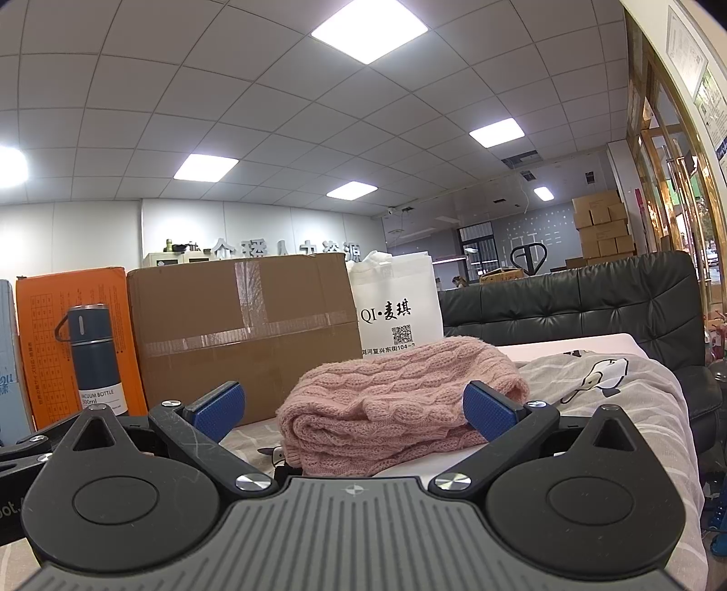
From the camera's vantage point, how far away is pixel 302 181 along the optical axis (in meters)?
4.210

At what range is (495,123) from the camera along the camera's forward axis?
10.161ft

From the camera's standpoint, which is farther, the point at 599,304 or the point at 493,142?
the point at 493,142

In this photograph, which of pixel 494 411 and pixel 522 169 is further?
pixel 522 169

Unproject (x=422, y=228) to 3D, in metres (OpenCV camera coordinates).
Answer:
(1.167, -1.254, 5.795)

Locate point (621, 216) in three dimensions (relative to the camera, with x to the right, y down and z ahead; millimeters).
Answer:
(2813, -892, 2693)

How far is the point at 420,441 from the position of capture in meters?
0.242

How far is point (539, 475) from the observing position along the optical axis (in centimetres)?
5.3

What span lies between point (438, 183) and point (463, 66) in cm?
282.9

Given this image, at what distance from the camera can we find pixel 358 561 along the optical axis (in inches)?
1.51

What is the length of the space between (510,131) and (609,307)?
9.654ft

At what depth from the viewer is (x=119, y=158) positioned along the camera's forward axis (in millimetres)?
2455

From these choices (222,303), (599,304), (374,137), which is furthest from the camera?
(374,137)

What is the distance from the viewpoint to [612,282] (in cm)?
119.7

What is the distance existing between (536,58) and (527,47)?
202mm

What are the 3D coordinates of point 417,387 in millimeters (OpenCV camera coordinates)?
(56, 79, 297)

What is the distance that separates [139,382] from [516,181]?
566.1cm

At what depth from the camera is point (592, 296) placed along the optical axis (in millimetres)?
1269

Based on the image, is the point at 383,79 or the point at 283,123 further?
the point at 283,123

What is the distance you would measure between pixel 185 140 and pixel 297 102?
1107 millimetres

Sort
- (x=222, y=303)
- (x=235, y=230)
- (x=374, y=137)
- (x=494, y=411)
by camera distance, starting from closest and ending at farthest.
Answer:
(x=494, y=411), (x=222, y=303), (x=374, y=137), (x=235, y=230)

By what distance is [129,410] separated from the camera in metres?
0.391

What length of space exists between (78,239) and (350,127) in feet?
10.643
